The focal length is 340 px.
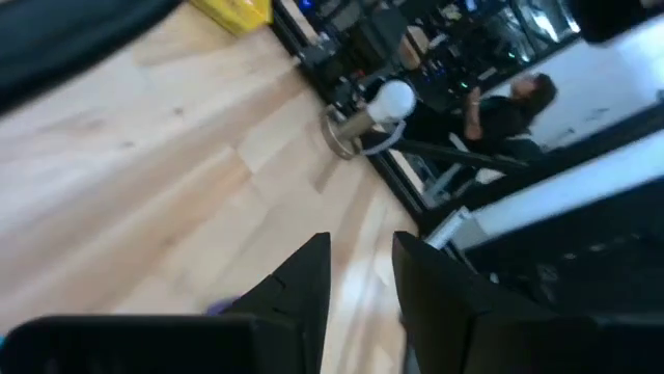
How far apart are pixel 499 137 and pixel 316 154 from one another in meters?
1.90

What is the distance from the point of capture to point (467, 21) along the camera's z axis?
2800mm

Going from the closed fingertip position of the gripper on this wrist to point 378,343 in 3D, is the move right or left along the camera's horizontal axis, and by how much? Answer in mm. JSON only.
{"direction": "right", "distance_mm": 47}

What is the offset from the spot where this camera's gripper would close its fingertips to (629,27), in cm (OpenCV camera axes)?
(15.7, -11.1, 7.9)

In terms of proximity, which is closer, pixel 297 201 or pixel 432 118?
pixel 297 201

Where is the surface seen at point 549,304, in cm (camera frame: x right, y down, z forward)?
(43.9, 23.3, 67.8)

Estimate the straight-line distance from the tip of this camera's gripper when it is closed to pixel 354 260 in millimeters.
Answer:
380

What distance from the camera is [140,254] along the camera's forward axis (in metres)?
0.26

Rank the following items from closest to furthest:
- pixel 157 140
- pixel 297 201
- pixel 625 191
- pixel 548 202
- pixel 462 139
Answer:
pixel 157 140
pixel 297 201
pixel 462 139
pixel 625 191
pixel 548 202

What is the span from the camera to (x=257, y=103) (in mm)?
468

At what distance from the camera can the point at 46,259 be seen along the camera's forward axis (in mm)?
212

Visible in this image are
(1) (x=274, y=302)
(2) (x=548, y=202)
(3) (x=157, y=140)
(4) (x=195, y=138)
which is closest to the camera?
(1) (x=274, y=302)

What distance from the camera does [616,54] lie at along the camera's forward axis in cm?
352.4

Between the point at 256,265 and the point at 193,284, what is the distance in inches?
2.84

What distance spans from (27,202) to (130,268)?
0.08 meters

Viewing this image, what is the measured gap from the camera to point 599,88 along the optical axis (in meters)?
3.65

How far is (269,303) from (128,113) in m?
0.31

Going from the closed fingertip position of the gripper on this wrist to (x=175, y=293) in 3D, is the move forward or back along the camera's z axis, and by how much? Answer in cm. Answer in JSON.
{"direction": "forward", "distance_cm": 15.6}

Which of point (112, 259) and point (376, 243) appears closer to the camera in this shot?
point (112, 259)

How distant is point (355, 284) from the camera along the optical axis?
1.498 feet

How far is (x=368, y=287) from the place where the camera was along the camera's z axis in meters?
0.48

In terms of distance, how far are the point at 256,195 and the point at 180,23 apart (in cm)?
24.0

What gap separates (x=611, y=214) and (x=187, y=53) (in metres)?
2.96

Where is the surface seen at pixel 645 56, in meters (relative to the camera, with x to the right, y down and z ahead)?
(3.218, -1.377, 3.439)

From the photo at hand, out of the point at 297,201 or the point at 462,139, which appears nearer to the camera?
the point at 297,201

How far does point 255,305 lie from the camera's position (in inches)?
2.40

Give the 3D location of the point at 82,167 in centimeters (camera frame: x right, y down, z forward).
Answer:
(-19.1, -1.7, 25.3)
